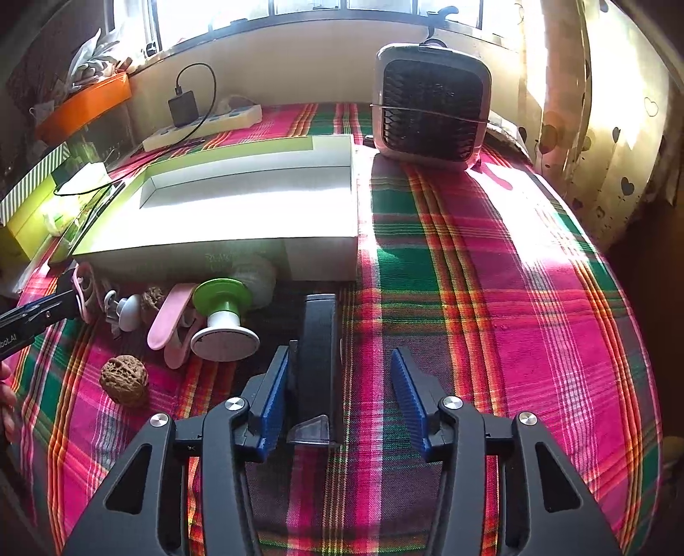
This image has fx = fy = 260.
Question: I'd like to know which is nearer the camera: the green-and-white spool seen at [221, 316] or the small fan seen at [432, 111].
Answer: the green-and-white spool

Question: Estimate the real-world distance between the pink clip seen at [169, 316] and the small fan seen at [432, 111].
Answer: ~264 millimeters

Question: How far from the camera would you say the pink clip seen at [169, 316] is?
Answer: ~118 millimeters

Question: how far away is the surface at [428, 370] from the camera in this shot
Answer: ~123 millimeters

